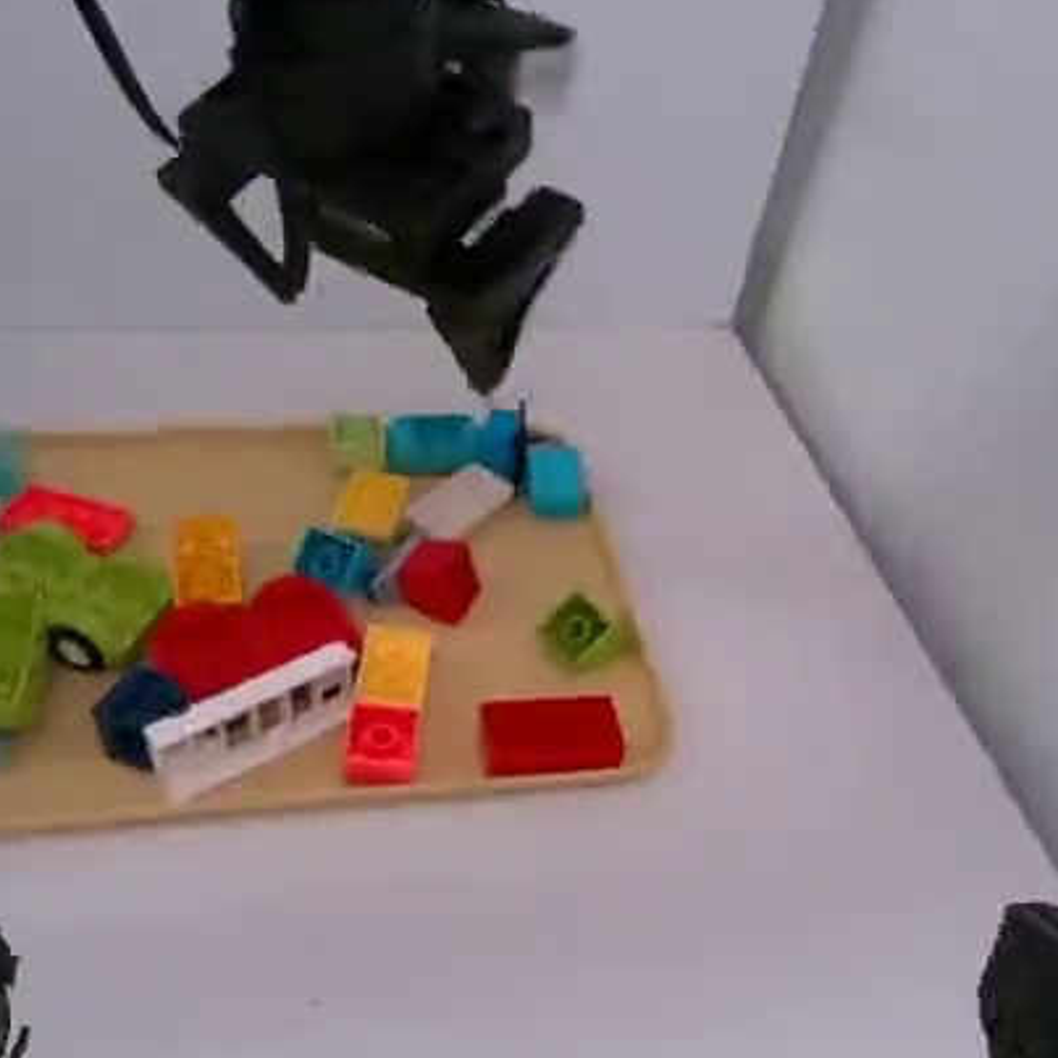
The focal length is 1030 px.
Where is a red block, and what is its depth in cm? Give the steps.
Location: (531, 736)
Endpoints: (481, 739), (620, 732)
Span in pixels = √((620 - 481)² + (739 - 732)²) = 139 px
True span ≈ 6.5 cm
Depth = focal length · true span / span in pixels = 1030 · 6.5 / 139 = 48.2 cm
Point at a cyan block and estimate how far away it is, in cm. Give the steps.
Location: (555, 460)
Endpoints: (556, 442), (556, 518)
Span in pixels = 518 - 442 = 76 px
True span ≈ 4.5 cm
Depth = focal length · true span / span in pixels = 1030 · 4.5 / 76 = 61.0 cm
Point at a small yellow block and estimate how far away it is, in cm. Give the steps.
Location: (374, 497)
Endpoints: (338, 496), (400, 511)
Span in pixels = √((400 - 338)² + (511 - 496)²) = 64 px
True span ≈ 3.5 cm
Depth = focal length · true span / span in pixels = 1030 · 3.5 / 64 = 56.3 cm
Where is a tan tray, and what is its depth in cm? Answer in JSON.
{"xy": [274, 479], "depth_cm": 61.3}
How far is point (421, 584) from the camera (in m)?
0.539
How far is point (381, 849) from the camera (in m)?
0.452
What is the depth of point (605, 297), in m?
0.771
